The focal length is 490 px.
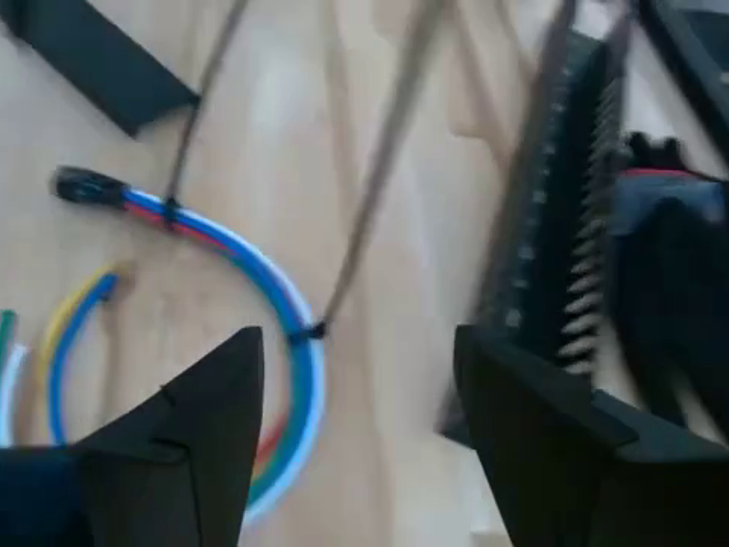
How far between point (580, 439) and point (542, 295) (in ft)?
0.766

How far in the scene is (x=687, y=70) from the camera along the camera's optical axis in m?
0.453

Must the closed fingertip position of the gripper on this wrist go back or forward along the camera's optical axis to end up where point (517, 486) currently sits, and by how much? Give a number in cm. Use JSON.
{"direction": "back", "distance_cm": 2.6}

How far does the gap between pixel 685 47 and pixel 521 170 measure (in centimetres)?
25.9

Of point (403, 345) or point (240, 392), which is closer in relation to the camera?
point (240, 392)

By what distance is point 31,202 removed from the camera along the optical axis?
24.5 cm

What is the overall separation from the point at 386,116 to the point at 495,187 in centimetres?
8.9

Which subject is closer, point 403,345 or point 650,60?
point 403,345

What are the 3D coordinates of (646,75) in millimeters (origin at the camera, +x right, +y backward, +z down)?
(245, -451, -174)

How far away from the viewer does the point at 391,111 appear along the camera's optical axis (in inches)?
13.73

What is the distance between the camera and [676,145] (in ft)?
1.269

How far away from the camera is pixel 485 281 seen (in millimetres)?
293

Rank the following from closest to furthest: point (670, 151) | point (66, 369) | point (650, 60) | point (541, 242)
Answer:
point (66, 369) → point (541, 242) → point (670, 151) → point (650, 60)

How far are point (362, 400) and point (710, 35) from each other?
9.028ft

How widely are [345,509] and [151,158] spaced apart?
0.216 meters

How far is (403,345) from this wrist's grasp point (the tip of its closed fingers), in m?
0.153

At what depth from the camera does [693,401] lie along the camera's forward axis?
0.281 meters

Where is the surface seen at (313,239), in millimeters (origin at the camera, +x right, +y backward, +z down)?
(-30, -280, -19)

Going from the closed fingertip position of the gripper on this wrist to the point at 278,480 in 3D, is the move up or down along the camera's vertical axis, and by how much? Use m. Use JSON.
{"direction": "down", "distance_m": 0.070}

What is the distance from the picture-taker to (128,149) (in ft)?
0.911

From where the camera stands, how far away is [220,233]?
0.258 m

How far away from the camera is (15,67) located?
28.6cm

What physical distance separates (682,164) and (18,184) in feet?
1.439

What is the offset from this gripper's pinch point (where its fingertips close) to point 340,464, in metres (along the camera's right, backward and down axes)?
(-0.012, -0.110, 0.067)

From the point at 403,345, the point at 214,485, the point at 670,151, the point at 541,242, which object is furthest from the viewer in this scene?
the point at 670,151

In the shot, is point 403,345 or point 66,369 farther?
point 403,345

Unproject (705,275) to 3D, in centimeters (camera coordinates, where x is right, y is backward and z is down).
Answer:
(19.5, -30.0, 0.1)
